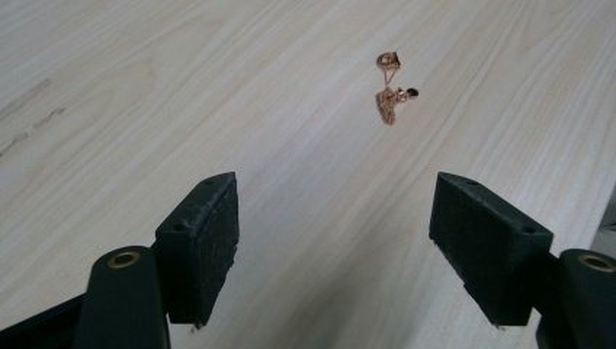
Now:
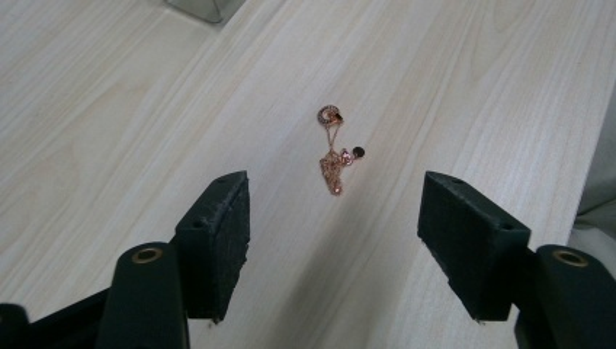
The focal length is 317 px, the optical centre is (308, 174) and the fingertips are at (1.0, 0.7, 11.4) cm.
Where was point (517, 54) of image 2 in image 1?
[568, 33]
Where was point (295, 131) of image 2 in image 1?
[355, 69]
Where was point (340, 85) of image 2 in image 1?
[400, 38]
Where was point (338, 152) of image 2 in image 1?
[393, 90]
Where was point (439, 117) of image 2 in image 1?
[490, 74]
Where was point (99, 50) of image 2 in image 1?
out of view
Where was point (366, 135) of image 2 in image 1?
[421, 80]
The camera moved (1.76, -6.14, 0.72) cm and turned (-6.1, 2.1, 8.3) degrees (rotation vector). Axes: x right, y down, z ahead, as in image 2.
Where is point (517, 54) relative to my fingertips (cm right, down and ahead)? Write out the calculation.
In image 1: (568, 33)
Lens distortion: small
Corrected for the turn = (568, 33) rotated by (6.1, -2.1, -8.3) degrees = (538, -42)
Disparity in y = -42 - 54 = -96 px
Pixels from centre = -42 - 174 = -216 px
Depth = (focal length · move down - pixels from centre · move ahead) / disparity = (317 · (-6.14) - (-216) · 0.72) / (-96) = (-1946.38 - (-155.52)) / (-96) = -1790.86 / (-96) = 18.7 cm
Right of the camera ≈ 12.6 cm
Down from the camera ≈ -7.2 cm
Offset = (right, down, depth) - fingertips = (12.6, -7.2, 18.7) - (1.0, 0.7, 11.4) = (11.6, -7.9, 7.3) cm
Between the fingers? no
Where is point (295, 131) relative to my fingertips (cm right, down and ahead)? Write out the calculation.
In image 1: (355, 69)
Lens distortion: small
Corrected for the turn = (355, 69) rotated by (6.1, -2.1, -8.3) degrees = (326, 25)
Disparity in y = 25 - 131 = -106 px
Pixels from centre = 25 - 174 = -149 px
Depth = (focal length · move down - pixels from centre · move ahead) / disparity = (317 · (-6.14) - (-149) · 0.72) / (-106) = (-1946.38 - (-107.28)) / (-106) = -1839.1 / (-106) = 17.3 cm
Right of the camera = (x - centre x) · depth / focal length = (295 - 308) · 17.3 / 317 = -0.7 cm
Down from the camera = (y - centre y) · depth / focal length = (131 - 174) · 17.3 / 317 = -2.3 cm
Offset = (right, down, depth) - fingertips = (-0.7, -2.3, 17.3) - (1.0, 0.7, 11.4) = (-1.7, -3.0, 5.9) cm
Between the fingers? no
